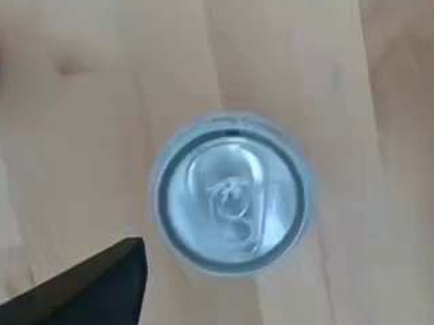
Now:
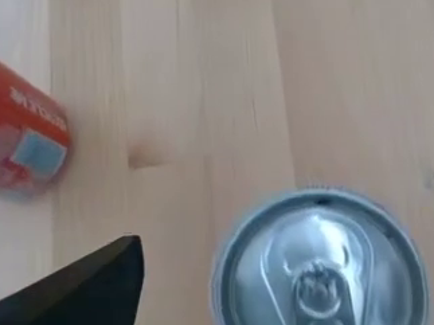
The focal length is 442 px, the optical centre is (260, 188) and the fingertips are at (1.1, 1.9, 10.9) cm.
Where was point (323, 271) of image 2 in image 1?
[234, 187]
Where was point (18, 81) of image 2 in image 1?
out of view
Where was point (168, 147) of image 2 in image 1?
[96, 62]
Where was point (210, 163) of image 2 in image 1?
[138, 77]
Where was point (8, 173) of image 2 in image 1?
out of view
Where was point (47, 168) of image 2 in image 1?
out of view
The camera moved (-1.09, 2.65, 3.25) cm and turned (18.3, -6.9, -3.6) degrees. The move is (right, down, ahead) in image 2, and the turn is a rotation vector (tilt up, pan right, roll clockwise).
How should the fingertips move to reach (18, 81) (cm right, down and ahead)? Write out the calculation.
Same point in image 1: out of view, so can't triangulate
Depth ≈ 20.9 cm
Right of the camera ≈ -11.6 cm
Down from the camera ≈ -5.1 cm
Offset = (right, down, depth) - fingertips = (-11.6, -5.1, 20.9) - (1.1, 1.9, 10.9) = (-12.7, -7.0, 10.0) cm
Between the fingers? no
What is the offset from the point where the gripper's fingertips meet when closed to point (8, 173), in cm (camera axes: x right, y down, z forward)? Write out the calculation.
Same point in image 1: out of view, so can't triangulate
Depth ≈ 21.2 cm
Right of the camera = (x - centre x) · depth / focal length = (8 - 260) · 21.2 / 442 = -12.1 cm
Down from the camera = (y - centre y) · depth / focal length = (173 - 188) · 21.2 / 442 = -0.7 cm
Offset = (right, down, depth) - fingertips = (-12.1, -0.7, 21.2) - (1.1, 1.9, 10.9) = (-13.2, -2.6, 10.3) cm
Between the fingers? no
